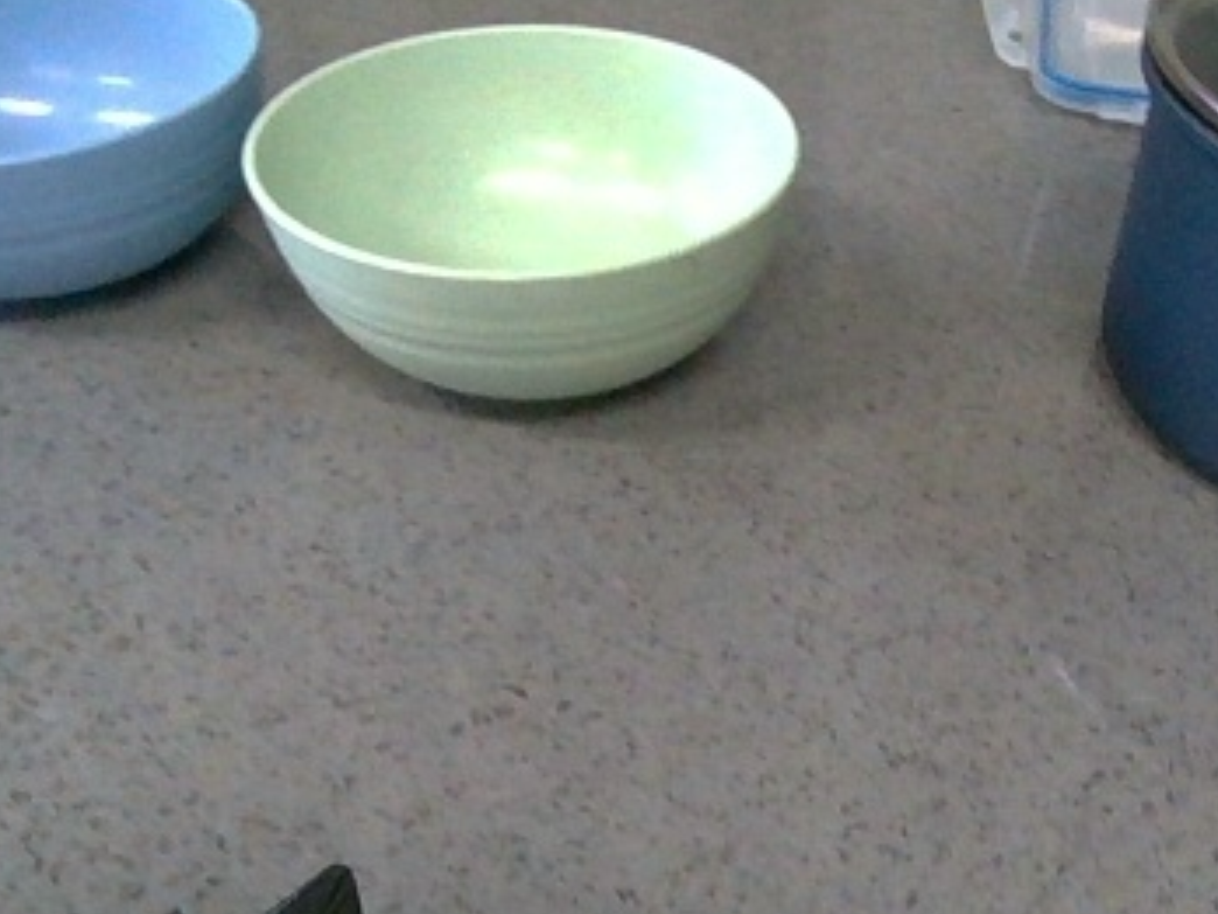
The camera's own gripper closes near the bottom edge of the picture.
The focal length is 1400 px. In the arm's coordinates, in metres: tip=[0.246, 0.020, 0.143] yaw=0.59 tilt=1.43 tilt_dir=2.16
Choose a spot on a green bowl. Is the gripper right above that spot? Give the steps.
Green bowl: at (526, 208)
Going straight down, the gripper lands: below the image
Gap right in the image ≈ -0.082 m
Gap up in the image ≈ 0.307 m
Image right, in the arm's axes = (cos(yaw), sin(yaw)) = (cos(0.59), sin(0.59)) = (0.831, 0.556)
Image up, in the arm's axes = (-sin(yaw), cos(yaw)) = (-0.556, 0.831)
Move = gap right × image right + gap up × image up = -0.082 × (0.831, 0.556) + 0.307 × (-0.556, 0.831) = (-0.239, 0.210) m
New position = tip + move = (0.246, 0.020) + (-0.239, 0.210) = (0.007, 0.230) m
Distance to move = √((-0.239)² + 0.210²) = 0.318 m
Lined up (within 0.02 m)? 0.318 ≥ 0.02, so no
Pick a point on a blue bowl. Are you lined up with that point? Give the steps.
Blue bowl: at (19, 124)
Going straight down, the gripper lands: below the image
Gap right in the image ≈ -0.238 m
Gap up in the image ≈ 0.344 m
Image right, in the arm's axes = (cos(yaw), sin(yaw)) = (cos(0.59), sin(0.59)) = (0.831, 0.556)
Image up, in the arm's axes = (-sin(yaw), cos(yaw)) = (-0.556, 0.831)
Move = gap right × image right + gap up × image up = -0.238 × (0.831, 0.556) + 0.344 × (-0.556, 0.831) = (-0.389, 0.154) m
New position = tip + move = (0.246, 0.020) + (-0.389, 0.154) = (-0.143, 0.174) m
Distance to move = √((-0.389)² + 0.154²) = 0.418 m
Lined up (within 0.02 m)? 0.418 ≥ 0.02, so no
